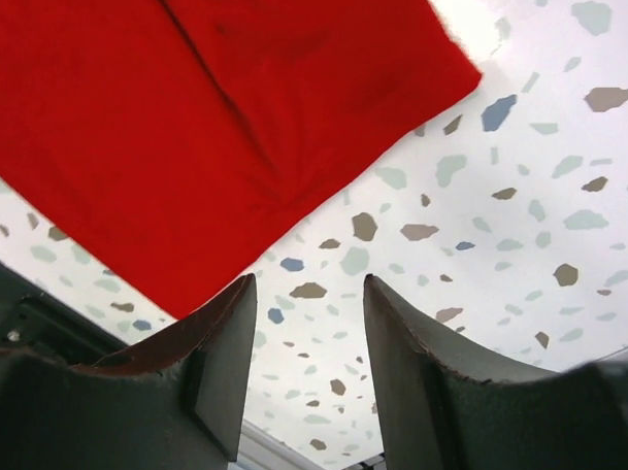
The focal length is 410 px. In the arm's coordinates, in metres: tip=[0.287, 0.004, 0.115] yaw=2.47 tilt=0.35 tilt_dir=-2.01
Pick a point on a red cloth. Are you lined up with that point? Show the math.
Red cloth: at (174, 120)
Where the gripper would land: (325, 172)
Error right in the picture ≈ -0.088 m
Error up in the picture ≈ 0.030 m
Picture right, in the arm's axes = (cos(yaw), sin(yaw)) = (cos(2.47), sin(2.47)) = (-0.783, 0.622)
Picture up, in the arm's axes = (-sin(yaw), cos(yaw)) = (-0.622, -0.783)
Move = error right × picture right + error up × picture up = -0.088 × (-0.783, 0.622) + 0.030 × (-0.622, -0.783) = (0.050, -0.078) m
Goal = tip + move = (0.287, 0.004) + (0.050, -0.078) = (0.337, -0.074) m
Distance to move = √(0.050² + (-0.078)²) = 0.093 m
Lined up (within 0.02 m)? 0.093 ≥ 0.02, so no
